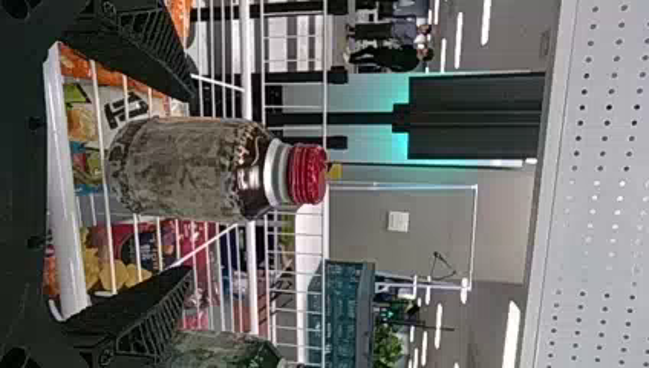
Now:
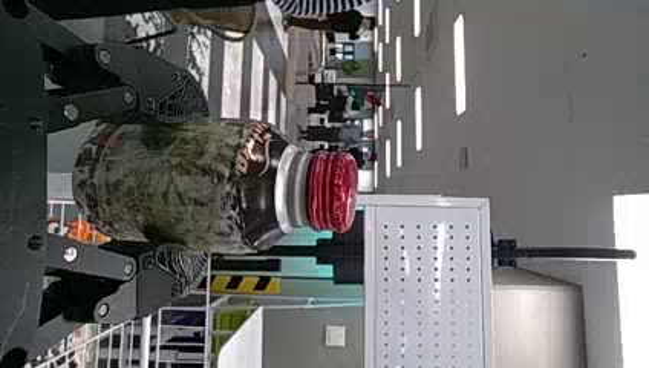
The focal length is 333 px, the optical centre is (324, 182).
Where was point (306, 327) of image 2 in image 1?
[370, 211]
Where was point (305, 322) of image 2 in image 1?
[369, 207]
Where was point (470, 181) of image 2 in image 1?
hidden
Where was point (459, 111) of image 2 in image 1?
out of view
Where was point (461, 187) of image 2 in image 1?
hidden
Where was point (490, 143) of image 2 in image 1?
hidden
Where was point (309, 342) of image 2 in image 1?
[372, 226]
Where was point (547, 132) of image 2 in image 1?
out of view
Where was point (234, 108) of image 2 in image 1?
out of view
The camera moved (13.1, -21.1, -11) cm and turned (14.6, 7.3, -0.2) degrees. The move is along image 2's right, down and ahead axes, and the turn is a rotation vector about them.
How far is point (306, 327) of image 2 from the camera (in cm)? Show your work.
Match in image 1: (370, 211)
Lens distortion: small
With the camera's turn undone = (370, 211) rotated by (-14.6, -7.3, 0.2) degrees = (328, 300)
Shift in y = 300 − 327 = -27 px
Pixels from centre = 300 − 182 = 118 px
Depth = (focal length × move down − pixels from centre × move ahead) / shift = (333 × (-21.1) − 118 × (-11)) / (-27) = (-7026.3 − (-1298)) / (-27) = -5728.3 / (-27) = 212.2 cm
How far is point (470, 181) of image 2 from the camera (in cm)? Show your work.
Match in image 1: hidden, so can't triangulate
Depth ≈ 369.1 cm
